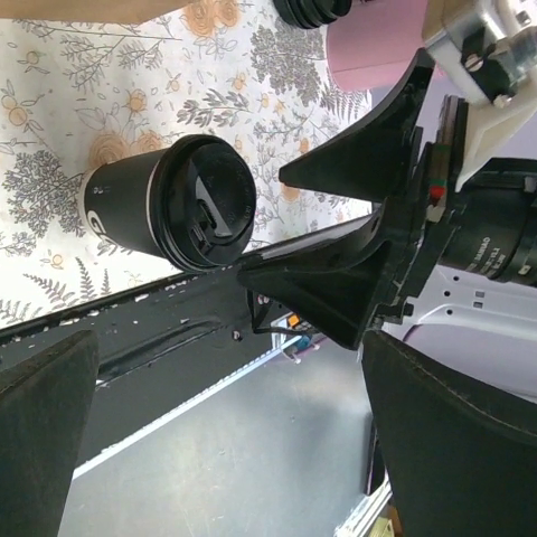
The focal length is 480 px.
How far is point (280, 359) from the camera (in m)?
0.598
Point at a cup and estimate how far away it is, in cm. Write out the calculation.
Position in the image: (166, 200)
Opposite edges: (150, 152), (194, 272)
Size in the image = sqrt((194 - 150)^2 + (272 - 152)^2) = 128 px
True size ≈ 8.0 cm
Depth = focal length * true size / size in the image = 480 * 8.0 / 128 = 30.0 cm
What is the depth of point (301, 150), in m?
0.594
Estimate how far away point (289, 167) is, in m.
0.324
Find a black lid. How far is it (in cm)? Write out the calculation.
Position in the image: (206, 200)
Opposite edges: (203, 135), (203, 271)
Size in the image = 271 - 135 = 136 px
True size ≈ 8.5 cm
Depth = focal length * true size / size in the image = 480 * 8.5 / 136 = 30.0 cm
